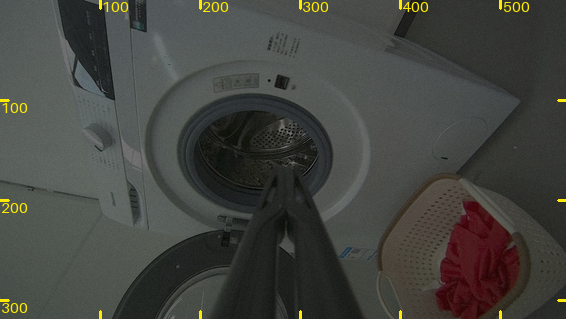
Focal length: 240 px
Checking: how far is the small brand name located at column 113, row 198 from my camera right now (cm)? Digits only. 59.3
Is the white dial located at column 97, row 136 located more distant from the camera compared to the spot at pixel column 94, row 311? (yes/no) no
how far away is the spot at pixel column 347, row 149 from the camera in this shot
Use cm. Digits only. 51.6
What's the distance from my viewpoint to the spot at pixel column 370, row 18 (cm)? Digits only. 88.1
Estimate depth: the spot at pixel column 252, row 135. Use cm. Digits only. 94.0
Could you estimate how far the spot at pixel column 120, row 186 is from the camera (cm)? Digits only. 56.0
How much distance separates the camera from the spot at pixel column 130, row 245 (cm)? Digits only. 136.7
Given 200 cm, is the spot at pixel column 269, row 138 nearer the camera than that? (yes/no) yes
